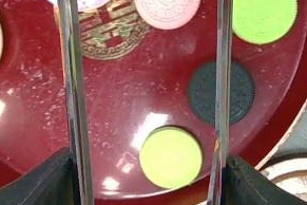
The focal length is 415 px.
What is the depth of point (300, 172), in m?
0.28
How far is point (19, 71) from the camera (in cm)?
30.4
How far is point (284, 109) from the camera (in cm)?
27.5
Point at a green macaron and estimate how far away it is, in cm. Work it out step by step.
Pixel: (264, 9)
Edges: (233, 9), (297, 9)
Size in pixels = 297 - 233 = 64 px
Physical size ≈ 4.0 cm
Depth = focal length * physical size / size in pixels = 415 * 4.0 / 64 = 25.9 cm
